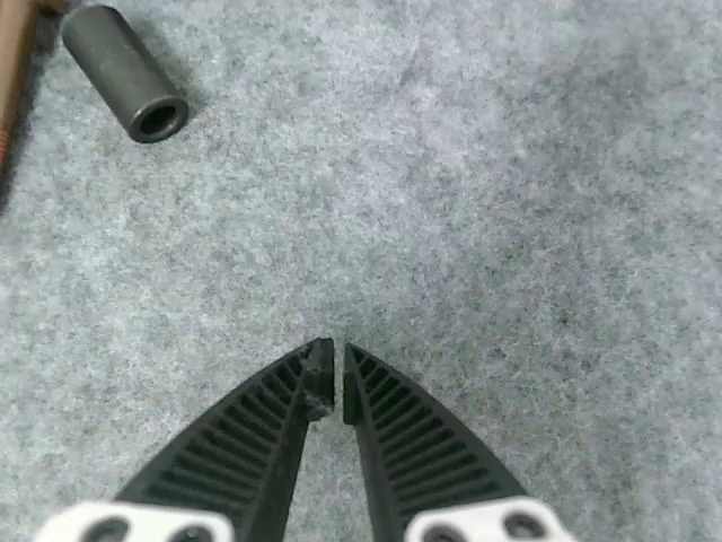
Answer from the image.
Prompt: For this image, determine the depth of the spot at (188, 192). Roughly is fine.
Response: approx. 0.14 meters

Prompt: From the spot at (33, 50), how far is the spot at (373, 392)? Roughly is fine.
Response: approx. 0.14 meters

Prompt: What depth does the camera see the spot at (373, 392) at? Roughly is fine.
Response: approx. 0.11 meters

